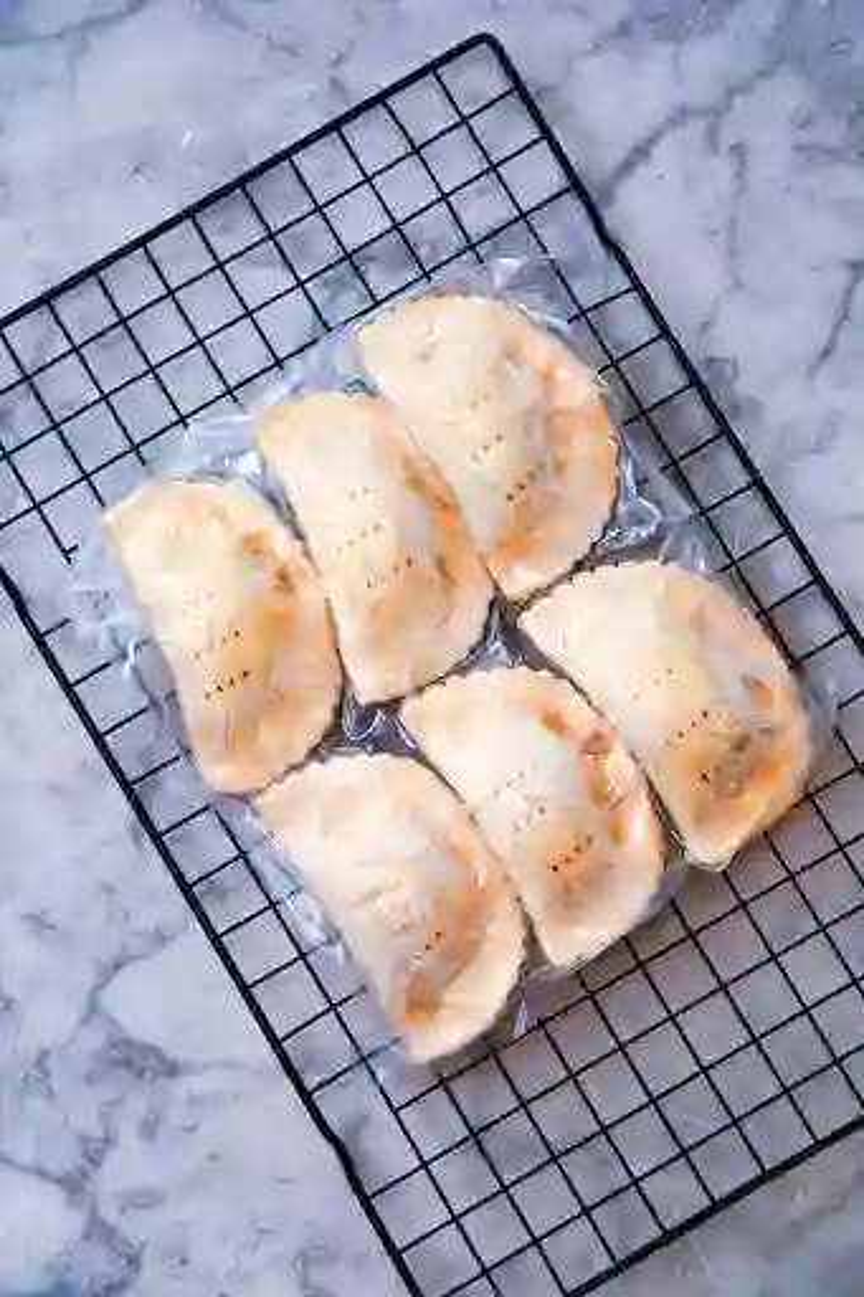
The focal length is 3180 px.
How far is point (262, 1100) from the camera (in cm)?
120.1
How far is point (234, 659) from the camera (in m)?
1.150
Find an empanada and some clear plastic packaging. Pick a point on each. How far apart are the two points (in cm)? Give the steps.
Empanada: pixel (231, 624), depth ≈ 115.0 cm
Clear plastic packaging: pixel (500, 642), depth ≈ 117.5 cm
Difference in the image plane ≈ 9.8 cm
Depth difference = 117.5 - 115.0 = 2.5 cm
Total distance = √(difference in the image plane² + depth difference²) = √(9.8² + 2.5²) = 10.1 cm
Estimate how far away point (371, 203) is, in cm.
122.4
